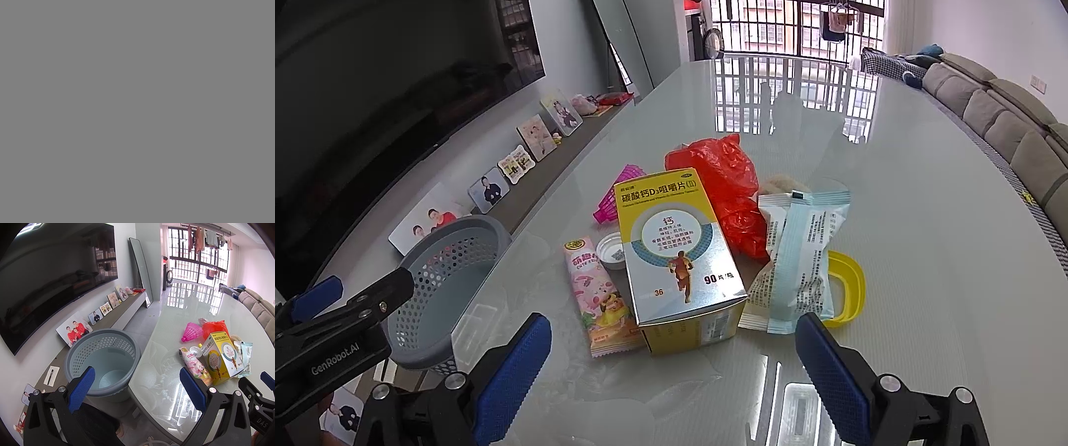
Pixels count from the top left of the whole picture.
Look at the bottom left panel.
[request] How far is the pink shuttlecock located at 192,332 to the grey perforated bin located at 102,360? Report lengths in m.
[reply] Around 0.403 metres, point to point.
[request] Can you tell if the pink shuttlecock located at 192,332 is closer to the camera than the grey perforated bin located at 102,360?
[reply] Yes
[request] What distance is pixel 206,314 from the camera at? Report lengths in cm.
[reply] 43.8 centimetres or so.
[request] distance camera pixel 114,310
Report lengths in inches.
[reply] About 49.2 inches from the camera.
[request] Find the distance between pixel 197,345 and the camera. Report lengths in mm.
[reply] Maybe 277 millimetres.
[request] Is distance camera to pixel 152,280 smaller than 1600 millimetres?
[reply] No
